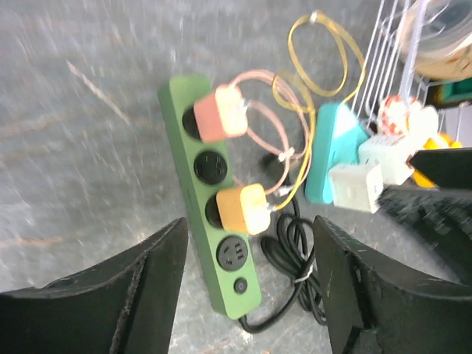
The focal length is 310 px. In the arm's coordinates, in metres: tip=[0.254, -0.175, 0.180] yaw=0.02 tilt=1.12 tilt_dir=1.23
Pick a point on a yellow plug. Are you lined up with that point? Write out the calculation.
Yellow plug: pixel (242, 204)
Where the gripper would land if lowered straight down: (143, 226)
Offset right in the image ~ 0.063 m
Offset up in the image ~ 0.019 m
Image right, in the arm's axes = (cos(yaw), sin(yaw)) = (cos(0.02), sin(0.02)) = (1.000, 0.020)
Image up, in the arm's axes = (-sin(yaw), cos(yaw)) = (-0.020, 1.000)
Move = offset right * image right + offset up * image up = 0.063 * (1.000, 0.020) + 0.019 * (-0.020, 1.000) = (0.063, 0.020) m
Goal = tip + move = (0.254, -0.175) + (0.063, 0.020) = (0.317, -0.155) m
Length of the move = sqrt(0.063**2 + 0.020**2) = 0.066 m
Lined up (within 0.02 m)? 0.066 >= 0.02, so no
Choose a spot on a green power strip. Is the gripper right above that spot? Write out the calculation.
Green power strip: pixel (201, 163)
Where the gripper would land if lowered straight down: (143, 226)
Offset right in the image ~ 0.044 m
Offset up in the image ~ 0.061 m
Image right, in the arm's axes = (cos(yaw), sin(yaw)) = (cos(0.02), sin(0.02)) = (1.000, 0.020)
Image up, in the arm's axes = (-sin(yaw), cos(yaw)) = (-0.020, 1.000)
Move = offset right * image right + offset up * image up = 0.044 * (1.000, 0.020) + 0.061 * (-0.020, 1.000) = (0.043, 0.062) m
Goal = tip + move = (0.254, -0.175) + (0.043, 0.062) = (0.297, -0.113) m
Length of the move = sqrt(0.043**2 + 0.062**2) = 0.075 m
Lined up (within 0.02 m)? 0.075 >= 0.02, so no
